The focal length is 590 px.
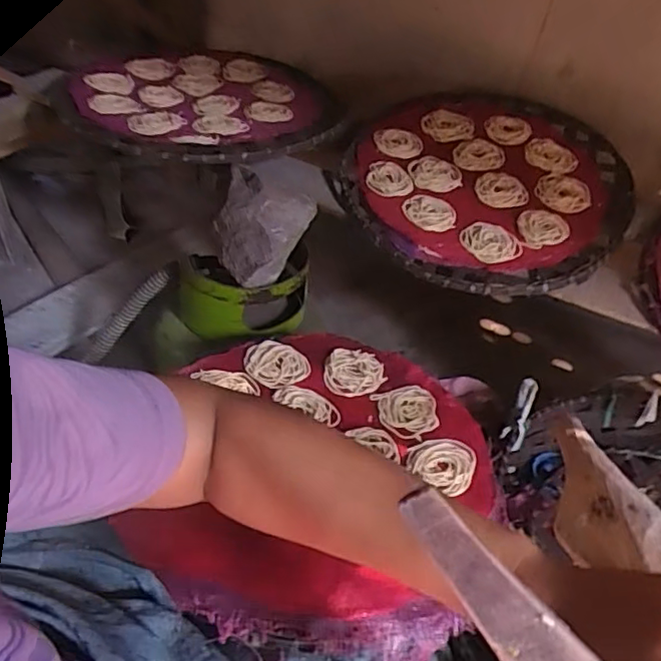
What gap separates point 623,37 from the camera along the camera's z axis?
105.1 cm

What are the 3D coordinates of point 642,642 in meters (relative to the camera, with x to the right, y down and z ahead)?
(0.134, 0.134, 0.254)

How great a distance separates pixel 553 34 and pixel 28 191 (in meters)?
1.240

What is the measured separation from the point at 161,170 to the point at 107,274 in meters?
0.452

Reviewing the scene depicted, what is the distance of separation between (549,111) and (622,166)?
0.153m

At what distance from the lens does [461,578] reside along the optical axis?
0.238 metres

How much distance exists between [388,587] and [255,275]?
39.6 centimetres

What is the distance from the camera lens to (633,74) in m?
1.079

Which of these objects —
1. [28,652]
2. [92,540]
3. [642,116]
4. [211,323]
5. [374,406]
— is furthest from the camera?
[642,116]

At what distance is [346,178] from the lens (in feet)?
2.738

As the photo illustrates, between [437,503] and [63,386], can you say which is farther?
[63,386]

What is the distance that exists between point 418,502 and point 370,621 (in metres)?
0.286

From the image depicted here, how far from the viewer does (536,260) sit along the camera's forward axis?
2.470 ft

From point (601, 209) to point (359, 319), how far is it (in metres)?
0.546

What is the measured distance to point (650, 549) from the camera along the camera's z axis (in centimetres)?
35.0

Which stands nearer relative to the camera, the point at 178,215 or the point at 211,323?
the point at 211,323

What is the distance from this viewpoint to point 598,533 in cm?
37.0

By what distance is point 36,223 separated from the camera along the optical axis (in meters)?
1.263

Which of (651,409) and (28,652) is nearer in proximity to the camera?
(28,652)

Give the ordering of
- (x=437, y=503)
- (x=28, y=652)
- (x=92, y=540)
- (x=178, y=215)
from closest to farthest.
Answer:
(x=437, y=503), (x=28, y=652), (x=92, y=540), (x=178, y=215)

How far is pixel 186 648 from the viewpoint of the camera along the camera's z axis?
0.511 m

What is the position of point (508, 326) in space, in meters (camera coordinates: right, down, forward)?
(0.366, -0.007, 1.212)

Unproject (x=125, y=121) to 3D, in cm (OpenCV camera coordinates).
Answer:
(-27.1, -27.6, 77.9)
